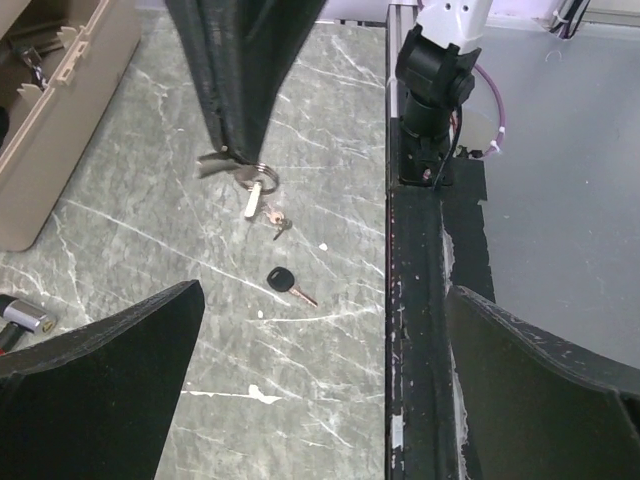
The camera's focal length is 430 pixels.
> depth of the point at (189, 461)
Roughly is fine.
~394 mm
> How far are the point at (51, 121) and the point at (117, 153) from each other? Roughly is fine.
~94 mm
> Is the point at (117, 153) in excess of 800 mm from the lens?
No
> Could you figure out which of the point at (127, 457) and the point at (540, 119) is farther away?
The point at (540, 119)
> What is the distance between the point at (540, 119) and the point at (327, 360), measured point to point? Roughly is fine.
~464 mm
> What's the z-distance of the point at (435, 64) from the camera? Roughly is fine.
~460 mm
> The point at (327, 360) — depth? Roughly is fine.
~440 mm
